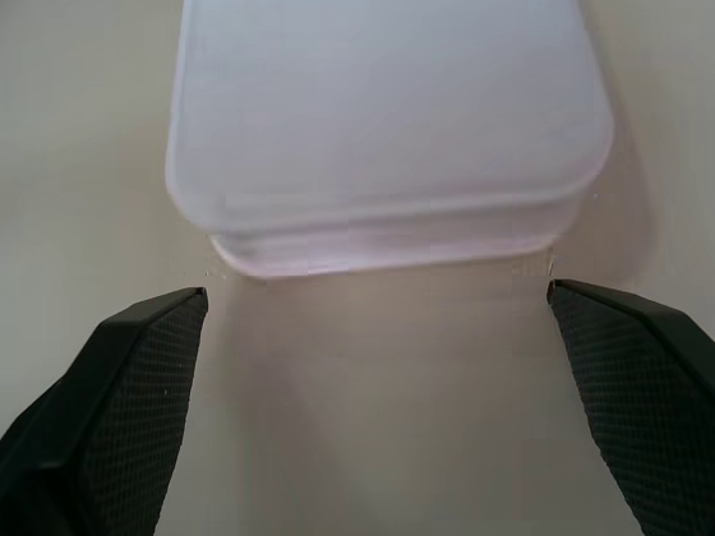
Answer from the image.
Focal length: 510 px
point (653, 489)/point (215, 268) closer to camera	point (653, 489)
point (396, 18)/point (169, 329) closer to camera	point (169, 329)
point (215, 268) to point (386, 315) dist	39 mm
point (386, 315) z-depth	103 mm
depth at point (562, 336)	90 mm
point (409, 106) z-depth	90 mm
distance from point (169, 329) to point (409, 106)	56 mm
